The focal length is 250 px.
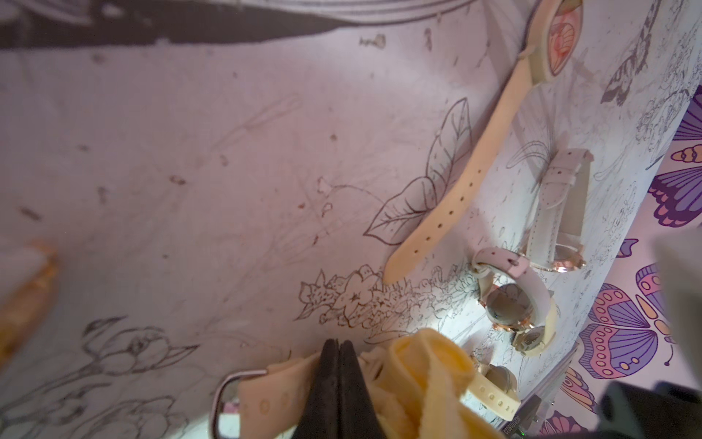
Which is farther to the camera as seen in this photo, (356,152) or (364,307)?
(364,307)

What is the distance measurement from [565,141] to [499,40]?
0.370 ft

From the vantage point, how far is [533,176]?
15.8 cm

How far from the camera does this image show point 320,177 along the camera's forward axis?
0.076 metres

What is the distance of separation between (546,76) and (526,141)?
0.114 ft

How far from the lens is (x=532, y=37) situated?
105 millimetres

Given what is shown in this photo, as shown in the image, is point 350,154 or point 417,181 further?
point 417,181

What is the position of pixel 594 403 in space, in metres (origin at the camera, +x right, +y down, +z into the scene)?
(0.544, 0.374, 0.523)

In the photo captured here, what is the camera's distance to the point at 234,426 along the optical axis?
87 millimetres

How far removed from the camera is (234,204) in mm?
65

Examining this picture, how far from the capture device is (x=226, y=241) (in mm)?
66

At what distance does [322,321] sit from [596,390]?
76.0cm

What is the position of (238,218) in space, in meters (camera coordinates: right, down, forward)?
(-0.027, 0.001, 0.066)

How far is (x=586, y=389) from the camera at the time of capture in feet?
1.747

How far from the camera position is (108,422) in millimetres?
64

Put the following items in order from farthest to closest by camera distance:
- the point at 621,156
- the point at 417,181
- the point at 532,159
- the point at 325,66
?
the point at 621,156, the point at 532,159, the point at 417,181, the point at 325,66

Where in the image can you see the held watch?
(273, 396)

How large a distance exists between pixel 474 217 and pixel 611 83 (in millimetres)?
163
